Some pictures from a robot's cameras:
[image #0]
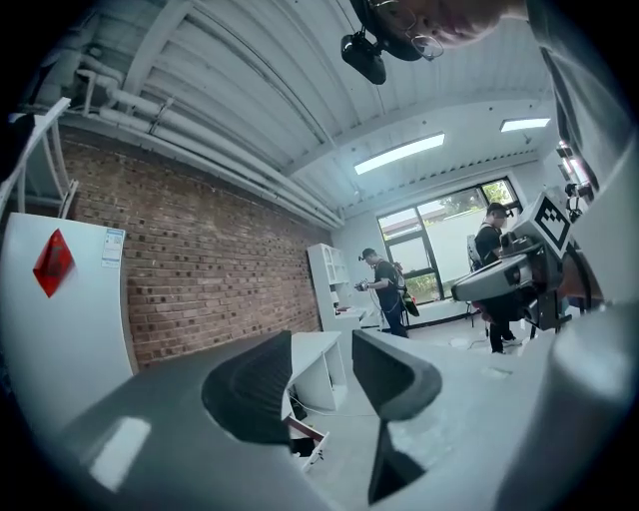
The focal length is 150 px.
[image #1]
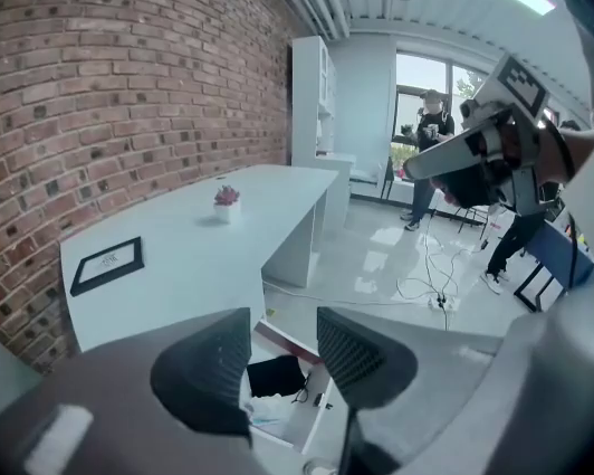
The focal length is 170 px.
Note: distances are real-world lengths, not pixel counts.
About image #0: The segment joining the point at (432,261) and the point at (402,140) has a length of 2.39 m.
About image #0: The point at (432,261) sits 2.74 m from the camera.
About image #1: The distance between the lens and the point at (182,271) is 0.24 m.
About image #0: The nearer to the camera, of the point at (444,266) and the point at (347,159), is the point at (347,159).
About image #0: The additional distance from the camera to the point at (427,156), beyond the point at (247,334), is 0.75 m.
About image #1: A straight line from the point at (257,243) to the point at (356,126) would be 2.62 m long.
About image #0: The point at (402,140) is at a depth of 1.61 m.
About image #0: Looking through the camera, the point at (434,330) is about 2.17 m away.
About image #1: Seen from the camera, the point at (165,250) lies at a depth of 0.27 m.
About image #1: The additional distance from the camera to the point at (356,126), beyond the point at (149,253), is 1.87 m.
